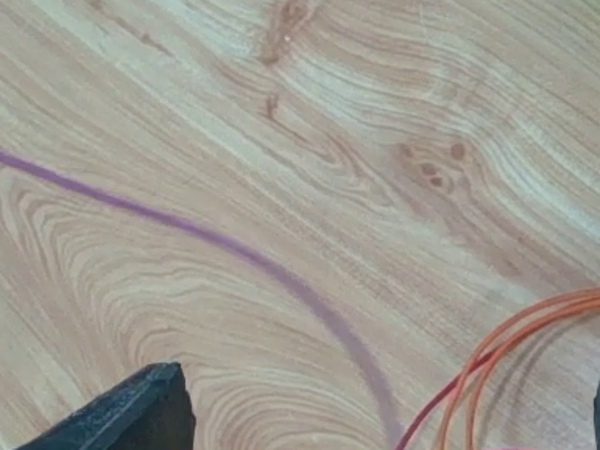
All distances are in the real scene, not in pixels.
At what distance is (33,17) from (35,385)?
0.166m

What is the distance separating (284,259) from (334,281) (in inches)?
0.88

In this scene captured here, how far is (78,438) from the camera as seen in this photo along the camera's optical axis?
4.51 inches

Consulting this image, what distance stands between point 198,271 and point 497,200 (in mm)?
113

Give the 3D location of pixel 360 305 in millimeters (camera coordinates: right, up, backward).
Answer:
(20, -26, -315)

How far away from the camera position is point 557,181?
0.291 m

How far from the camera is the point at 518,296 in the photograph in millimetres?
286

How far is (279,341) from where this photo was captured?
0.328 meters

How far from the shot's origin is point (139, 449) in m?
0.123

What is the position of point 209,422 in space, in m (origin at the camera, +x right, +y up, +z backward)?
(-0.029, -0.066, -0.334)

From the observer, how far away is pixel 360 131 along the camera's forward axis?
336 mm

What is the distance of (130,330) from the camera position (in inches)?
14.43

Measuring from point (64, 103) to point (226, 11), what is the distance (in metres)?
0.083

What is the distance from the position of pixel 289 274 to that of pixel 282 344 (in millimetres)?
24

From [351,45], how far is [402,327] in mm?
104

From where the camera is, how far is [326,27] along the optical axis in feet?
1.178

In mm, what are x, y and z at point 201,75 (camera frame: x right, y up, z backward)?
(-36, 56, -386)

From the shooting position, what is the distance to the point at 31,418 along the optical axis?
38.0 cm
